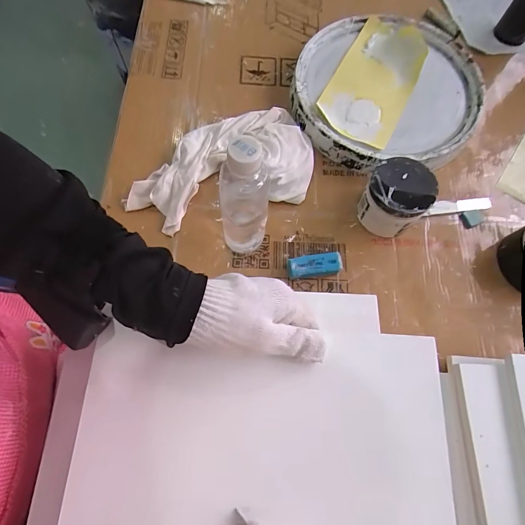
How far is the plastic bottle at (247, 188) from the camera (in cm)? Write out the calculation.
Endpoints: (243, 135), (243, 254)
Real span ~ 13.3 cm
Apparent span = 254 - 135 = 119 px
Focal length ~ 340 px
Depth = focal length * real span / apparent span = 340 * 13.3 / 119 = 38.0 cm
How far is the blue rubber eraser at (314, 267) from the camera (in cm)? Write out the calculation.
Endpoints: (287, 269), (342, 262)
Real span ~ 7.4 cm
Apparent span = sqrt((342 - 287)**2 + (269 - 262)**2) = 55 px
Depth = focal length * real span / apparent span = 340 * 7.4 / 55 = 45.7 cm
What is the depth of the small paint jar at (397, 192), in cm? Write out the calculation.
Endpoints: (363, 226), (424, 165)
Real span ~ 11.7 cm
Apparent span = sqrt((424 - 363)**2 + (226 - 165)**2) = 86 px
Depth = focal length * real span / apparent span = 340 * 11.7 / 86 = 46.3 cm
